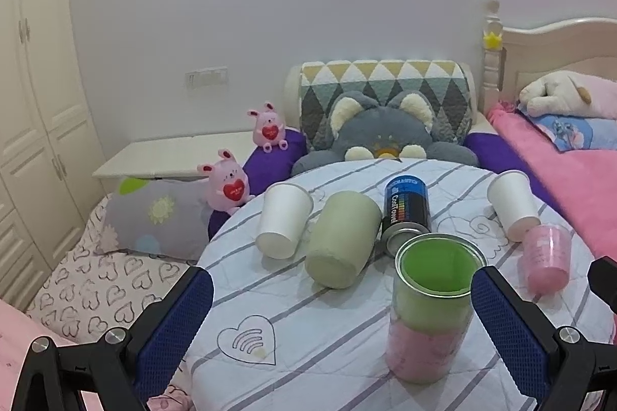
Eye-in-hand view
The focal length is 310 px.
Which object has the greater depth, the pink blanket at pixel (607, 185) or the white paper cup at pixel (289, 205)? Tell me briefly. It would be the pink blanket.
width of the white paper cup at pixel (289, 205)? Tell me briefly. Something like 5.7 centimetres.
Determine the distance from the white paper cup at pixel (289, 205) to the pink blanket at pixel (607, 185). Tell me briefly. Straight line: 92.1 centimetres.
